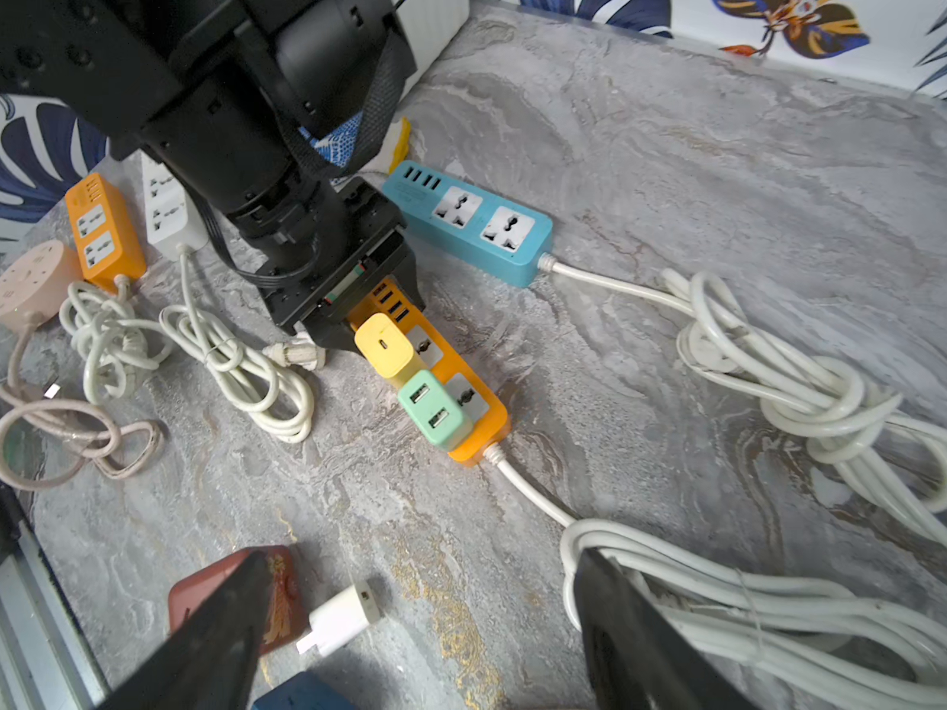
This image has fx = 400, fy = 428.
- sideways move needed to align with the yellow plug @ 385,345?
- Left by 2.9 centimetres
- In the direction the gripper is pointing, how far off is the yellow plug @ 385,345?
- 16.7 centimetres
- Relative to the gripper, is the orange power strip on the left?
- No
- Along the gripper's pointing direction, how far is the fingertip plane from the orange power strip?
- 14.8 centimetres
- How far forward until the jaws are level with the green plug @ 431,409?
- 13.7 centimetres
